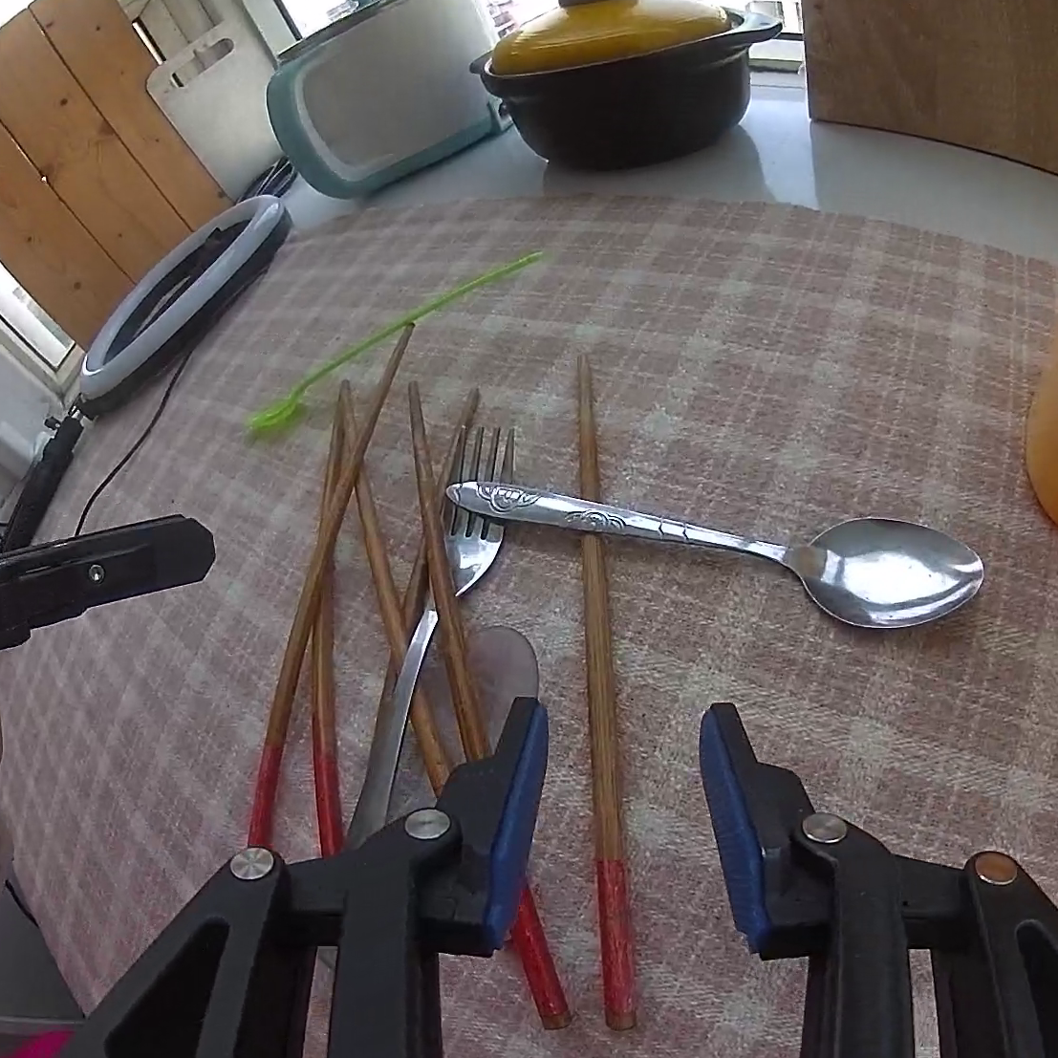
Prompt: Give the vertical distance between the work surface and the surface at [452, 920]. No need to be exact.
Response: about 0.08m

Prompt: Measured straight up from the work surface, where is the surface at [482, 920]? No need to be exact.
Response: about 0.08m

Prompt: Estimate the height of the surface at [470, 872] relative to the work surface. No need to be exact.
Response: about 0.08m

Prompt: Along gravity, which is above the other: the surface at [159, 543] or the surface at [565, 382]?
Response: the surface at [159, 543]

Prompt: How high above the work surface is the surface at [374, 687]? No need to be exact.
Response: about 0.00m

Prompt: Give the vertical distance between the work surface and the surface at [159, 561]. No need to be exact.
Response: about 0.07m

